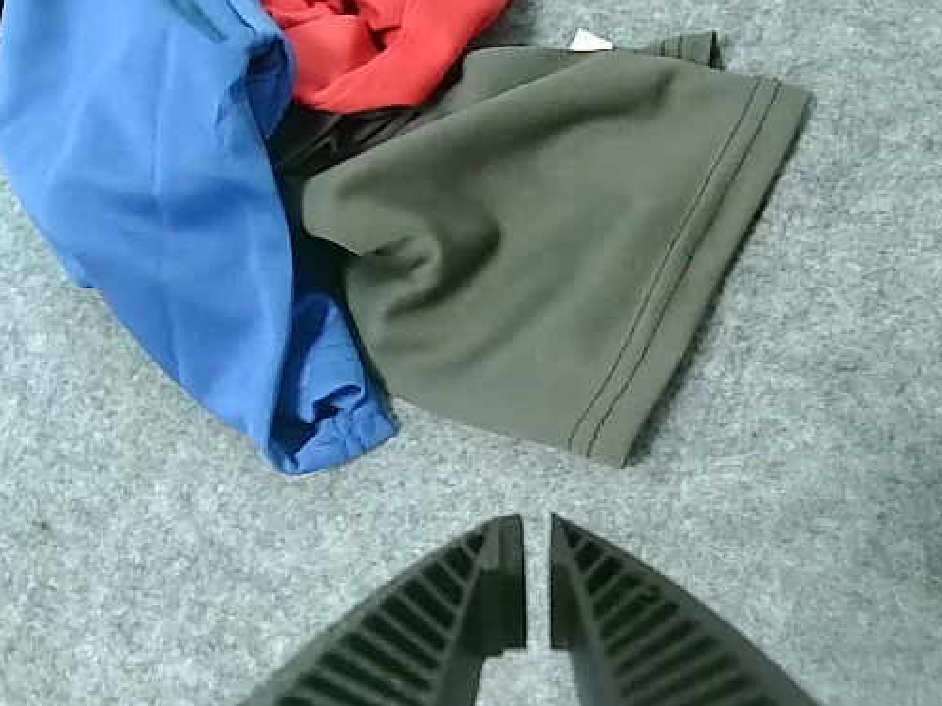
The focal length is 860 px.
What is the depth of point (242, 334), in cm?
29.9
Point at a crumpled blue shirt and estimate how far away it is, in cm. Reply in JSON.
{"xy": [139, 166], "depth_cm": 28.0}
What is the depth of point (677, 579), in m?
0.264
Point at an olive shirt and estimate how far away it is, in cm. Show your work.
Pixel: (538, 259)
Opposite edges: (404, 400), (582, 51)
Size in pixels = √((582 - 404)² + (400 - 51)²) = 392 px
Physical size ≈ 13.5 cm
Depth = focal length · physical size / size in pixels = 860 · 13.5 / 392 = 29.6 cm
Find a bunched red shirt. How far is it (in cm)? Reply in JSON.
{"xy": [394, 6], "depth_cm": 30.6}
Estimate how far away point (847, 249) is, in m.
0.275
